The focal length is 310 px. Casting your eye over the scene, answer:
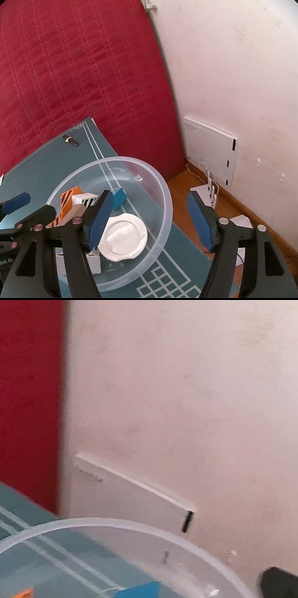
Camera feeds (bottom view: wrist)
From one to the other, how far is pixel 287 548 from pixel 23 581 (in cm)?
64.4

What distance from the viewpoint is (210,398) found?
0.71 meters

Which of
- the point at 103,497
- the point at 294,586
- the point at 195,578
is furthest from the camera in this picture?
the point at 103,497

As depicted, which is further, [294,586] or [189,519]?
[189,519]

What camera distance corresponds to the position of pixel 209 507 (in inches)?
29.98

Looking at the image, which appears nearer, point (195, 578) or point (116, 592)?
point (116, 592)

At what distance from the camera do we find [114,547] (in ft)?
0.83

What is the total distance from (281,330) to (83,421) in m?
0.60

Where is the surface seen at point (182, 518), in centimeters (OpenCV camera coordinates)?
(8.9, 17.1, 78.6)

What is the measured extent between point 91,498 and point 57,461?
0.531 feet

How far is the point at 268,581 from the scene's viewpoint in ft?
0.49

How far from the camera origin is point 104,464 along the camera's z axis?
902mm

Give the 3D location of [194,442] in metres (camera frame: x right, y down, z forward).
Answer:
(0.109, -0.020, 0.751)

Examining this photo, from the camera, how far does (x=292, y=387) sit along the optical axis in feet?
1.99

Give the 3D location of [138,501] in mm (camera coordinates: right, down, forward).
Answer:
(-28, 142, 850)

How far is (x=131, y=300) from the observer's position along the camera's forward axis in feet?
2.43

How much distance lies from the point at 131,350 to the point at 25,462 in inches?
16.74

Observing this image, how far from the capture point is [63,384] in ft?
3.00

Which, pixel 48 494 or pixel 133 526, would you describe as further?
pixel 48 494

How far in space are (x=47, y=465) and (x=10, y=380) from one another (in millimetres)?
310

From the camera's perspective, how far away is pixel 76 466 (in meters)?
0.94

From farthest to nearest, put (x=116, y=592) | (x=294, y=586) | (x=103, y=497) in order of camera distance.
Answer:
(x=103, y=497)
(x=116, y=592)
(x=294, y=586)

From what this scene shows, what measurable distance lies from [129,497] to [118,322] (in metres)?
0.48
